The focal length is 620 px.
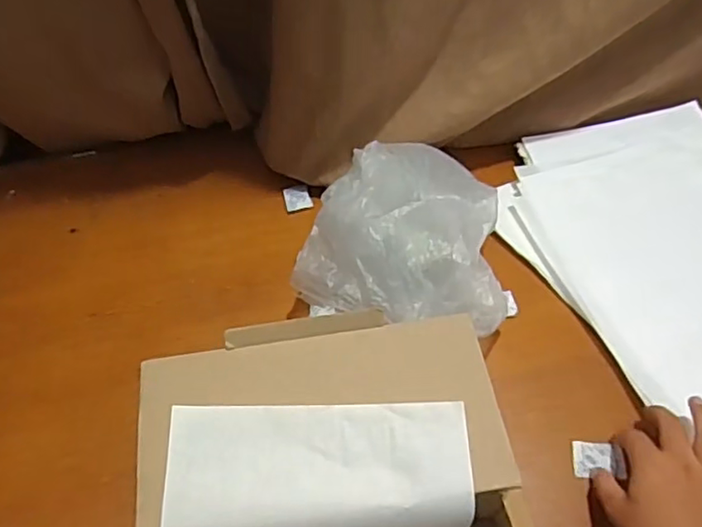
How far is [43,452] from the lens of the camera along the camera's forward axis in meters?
0.531

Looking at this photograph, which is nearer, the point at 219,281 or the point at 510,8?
the point at 510,8

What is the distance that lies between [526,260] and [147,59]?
429 millimetres

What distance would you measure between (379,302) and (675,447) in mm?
246

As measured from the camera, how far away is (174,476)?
0.430 metres

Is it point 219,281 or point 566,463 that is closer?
point 566,463

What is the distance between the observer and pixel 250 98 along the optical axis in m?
0.675

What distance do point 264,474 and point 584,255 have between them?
39.5cm

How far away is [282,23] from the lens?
52.7 cm

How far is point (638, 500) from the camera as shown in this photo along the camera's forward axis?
18.22 inches

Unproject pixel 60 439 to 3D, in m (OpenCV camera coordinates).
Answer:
(-0.260, 0.158, 0.537)

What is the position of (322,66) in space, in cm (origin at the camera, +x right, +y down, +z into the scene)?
(-2.6, -17.5, 54.9)

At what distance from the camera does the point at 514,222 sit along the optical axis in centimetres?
66.1

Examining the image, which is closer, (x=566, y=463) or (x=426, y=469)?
(x=426, y=469)

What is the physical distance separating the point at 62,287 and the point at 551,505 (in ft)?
1.682

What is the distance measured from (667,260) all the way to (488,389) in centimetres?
30.1

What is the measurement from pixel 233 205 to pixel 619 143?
0.434 m

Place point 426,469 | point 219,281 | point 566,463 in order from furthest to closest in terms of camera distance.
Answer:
point 219,281, point 566,463, point 426,469

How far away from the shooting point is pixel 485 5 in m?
0.580

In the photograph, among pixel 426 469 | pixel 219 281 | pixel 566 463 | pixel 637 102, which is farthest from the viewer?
pixel 637 102

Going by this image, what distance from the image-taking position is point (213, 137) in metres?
0.734

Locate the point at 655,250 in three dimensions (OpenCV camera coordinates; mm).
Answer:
(311, -13, 655)

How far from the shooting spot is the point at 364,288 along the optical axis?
0.526m
